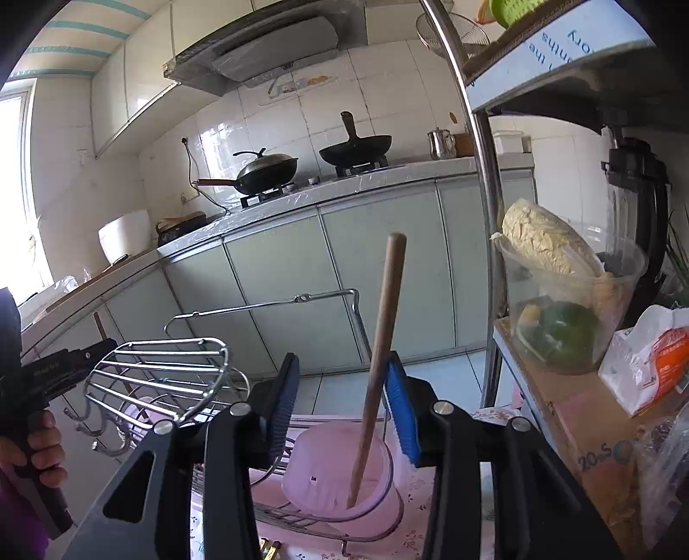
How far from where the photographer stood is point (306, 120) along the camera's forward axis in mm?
1175

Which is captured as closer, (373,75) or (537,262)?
(537,262)

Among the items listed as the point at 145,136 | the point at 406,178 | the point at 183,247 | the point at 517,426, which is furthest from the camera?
the point at 145,136

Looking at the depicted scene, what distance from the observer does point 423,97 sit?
3.416 feet

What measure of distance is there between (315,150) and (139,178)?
1302mm

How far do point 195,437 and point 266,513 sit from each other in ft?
0.753

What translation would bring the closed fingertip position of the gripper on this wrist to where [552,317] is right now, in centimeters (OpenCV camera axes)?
(27.2, -0.4, 13.6)

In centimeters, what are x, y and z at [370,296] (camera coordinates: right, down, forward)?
(9.6, 1.3, 94.4)

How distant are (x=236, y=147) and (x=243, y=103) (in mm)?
279

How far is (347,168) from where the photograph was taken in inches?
40.26

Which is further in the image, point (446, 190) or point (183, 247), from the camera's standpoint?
point (183, 247)

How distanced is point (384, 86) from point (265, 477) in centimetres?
153.1

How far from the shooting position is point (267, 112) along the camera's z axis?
1.166 m

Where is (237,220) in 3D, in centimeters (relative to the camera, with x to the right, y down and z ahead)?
(-37.6, -25.7, 86.9)

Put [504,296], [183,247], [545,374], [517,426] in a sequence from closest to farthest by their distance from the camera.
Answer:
[517,426] < [545,374] < [504,296] < [183,247]

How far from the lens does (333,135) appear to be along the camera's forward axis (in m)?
1.199

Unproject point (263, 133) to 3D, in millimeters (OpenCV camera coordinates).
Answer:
(-437, -869, 1221)

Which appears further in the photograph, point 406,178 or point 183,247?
point 183,247

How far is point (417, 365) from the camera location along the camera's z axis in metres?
1.065

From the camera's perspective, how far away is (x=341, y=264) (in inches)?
35.65

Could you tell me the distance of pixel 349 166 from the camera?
1001 millimetres

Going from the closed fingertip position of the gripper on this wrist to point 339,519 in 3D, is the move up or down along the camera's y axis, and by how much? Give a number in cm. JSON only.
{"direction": "down", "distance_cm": 7.8}

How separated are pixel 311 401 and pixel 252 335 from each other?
0.372 meters

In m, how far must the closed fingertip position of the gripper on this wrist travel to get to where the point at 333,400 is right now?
0.972

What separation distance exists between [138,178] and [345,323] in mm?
1753

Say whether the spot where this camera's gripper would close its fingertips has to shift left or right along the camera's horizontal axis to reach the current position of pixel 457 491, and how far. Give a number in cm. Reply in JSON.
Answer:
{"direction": "right", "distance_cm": 2.5}

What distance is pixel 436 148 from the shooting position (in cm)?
96.0
